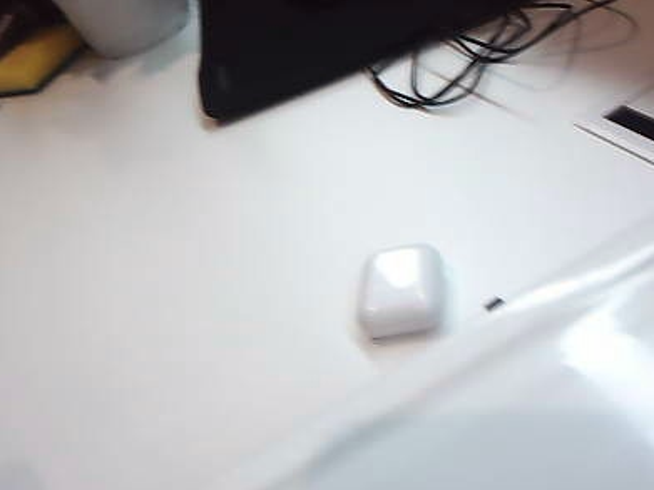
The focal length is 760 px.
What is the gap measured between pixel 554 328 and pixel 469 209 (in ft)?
0.339

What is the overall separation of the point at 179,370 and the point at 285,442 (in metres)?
0.094

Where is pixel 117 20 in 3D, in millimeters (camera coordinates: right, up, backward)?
(-214, 229, -783)

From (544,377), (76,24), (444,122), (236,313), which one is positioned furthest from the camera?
(76,24)

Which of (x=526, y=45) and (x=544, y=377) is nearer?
(x=544, y=377)

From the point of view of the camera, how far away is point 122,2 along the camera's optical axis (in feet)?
2.521

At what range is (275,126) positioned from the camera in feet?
1.931

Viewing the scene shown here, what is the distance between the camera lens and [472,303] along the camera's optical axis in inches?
15.04

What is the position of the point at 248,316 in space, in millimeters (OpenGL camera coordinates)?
(-45, -41, -434)

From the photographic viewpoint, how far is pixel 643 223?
0.384 meters

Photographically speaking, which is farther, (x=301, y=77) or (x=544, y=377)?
(x=301, y=77)

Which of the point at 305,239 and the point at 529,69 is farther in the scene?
the point at 529,69

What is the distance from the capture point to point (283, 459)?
0.340m

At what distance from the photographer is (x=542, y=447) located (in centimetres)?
30.6

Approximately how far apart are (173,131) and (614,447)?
0.458 m

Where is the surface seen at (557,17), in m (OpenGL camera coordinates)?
(0.169, 0.167, -0.561)

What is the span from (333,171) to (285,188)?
0.035 meters

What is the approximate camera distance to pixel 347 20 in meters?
0.631

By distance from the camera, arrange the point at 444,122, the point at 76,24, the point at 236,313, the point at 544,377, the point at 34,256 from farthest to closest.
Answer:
the point at 76,24, the point at 34,256, the point at 444,122, the point at 236,313, the point at 544,377

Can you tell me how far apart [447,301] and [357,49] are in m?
0.278

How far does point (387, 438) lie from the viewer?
325 mm

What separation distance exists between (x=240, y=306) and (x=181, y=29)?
474 mm

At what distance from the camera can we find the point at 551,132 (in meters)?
0.464
